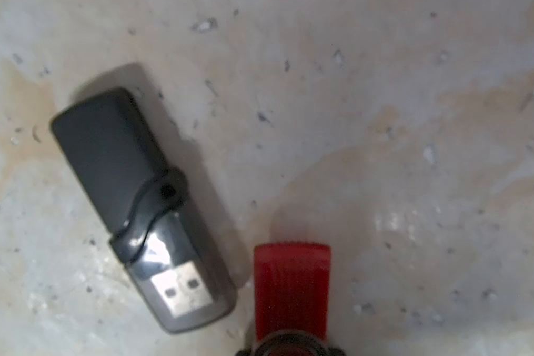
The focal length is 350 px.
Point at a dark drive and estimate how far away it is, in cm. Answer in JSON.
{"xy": [134, 186], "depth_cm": 7.7}
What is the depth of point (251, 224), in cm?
8.8
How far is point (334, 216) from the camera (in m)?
0.087
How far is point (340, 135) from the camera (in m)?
0.081
